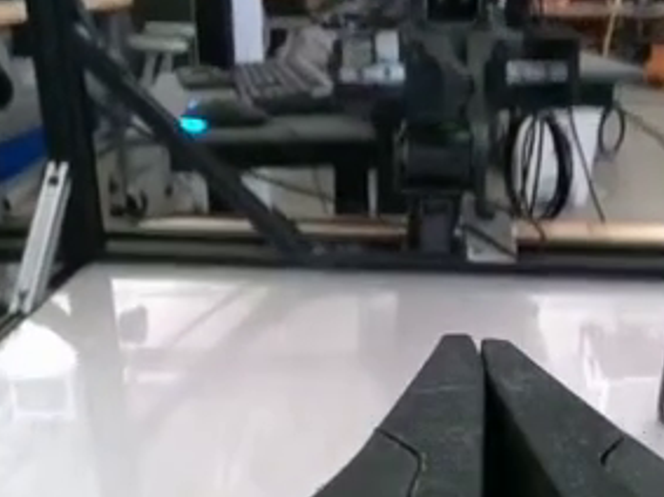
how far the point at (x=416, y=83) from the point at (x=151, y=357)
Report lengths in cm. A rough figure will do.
About 30 centimetres.
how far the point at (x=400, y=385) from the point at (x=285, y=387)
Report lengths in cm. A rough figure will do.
About 9 centimetres.
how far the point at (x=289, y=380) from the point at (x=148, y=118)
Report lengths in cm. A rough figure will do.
About 33 centimetres.
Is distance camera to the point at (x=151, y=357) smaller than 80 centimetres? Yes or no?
Yes.
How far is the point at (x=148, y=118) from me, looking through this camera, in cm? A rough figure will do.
About 78 centimetres.
